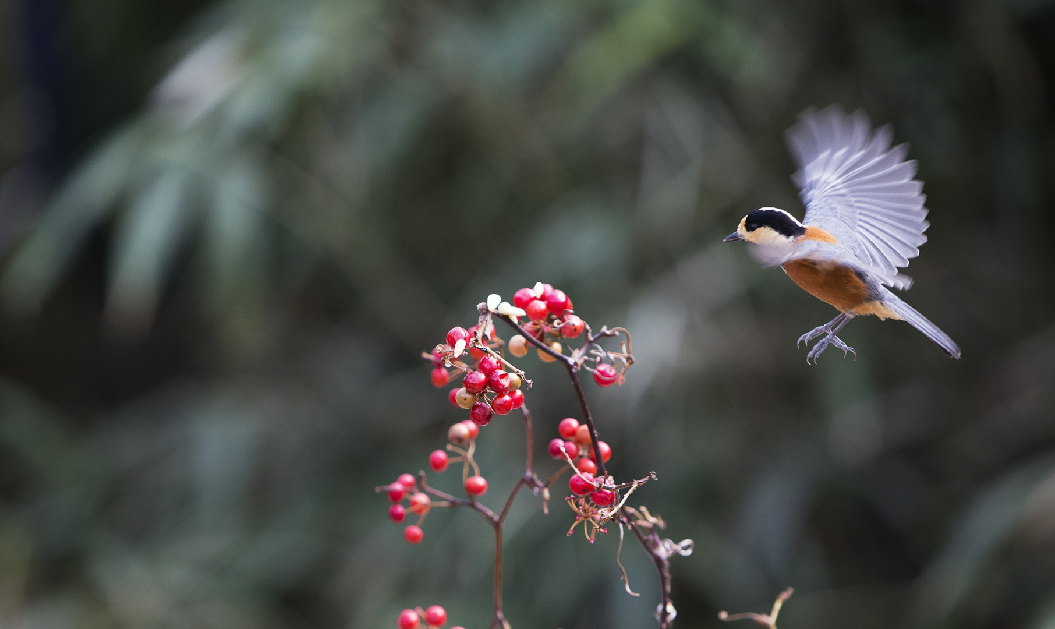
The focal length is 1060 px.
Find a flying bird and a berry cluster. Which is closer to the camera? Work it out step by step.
Flying bird: at (847, 224), depth: about 49.4 cm
Berry cluster: at (584, 475), depth: about 41.5 cm
Comparison: 41.5 < 49.4
Answer: berry cluster
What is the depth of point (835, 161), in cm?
52.0
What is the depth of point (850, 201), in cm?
50.1
